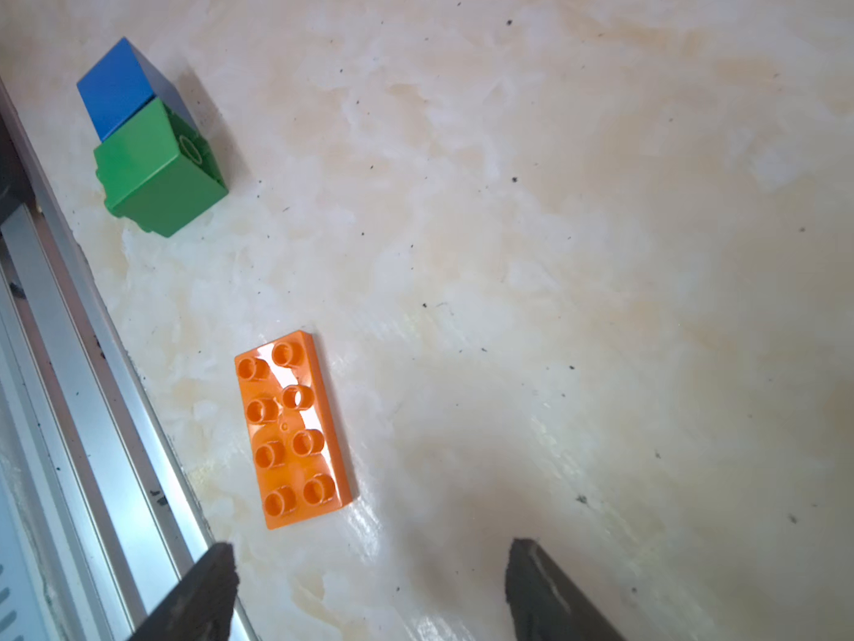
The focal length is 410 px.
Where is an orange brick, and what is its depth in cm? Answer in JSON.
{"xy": [301, 474], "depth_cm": 15.2}
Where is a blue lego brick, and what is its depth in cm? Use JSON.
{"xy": [122, 83], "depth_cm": 18.2}
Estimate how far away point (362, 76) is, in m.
0.18
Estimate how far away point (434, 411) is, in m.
0.15
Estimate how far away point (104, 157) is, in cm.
17.8
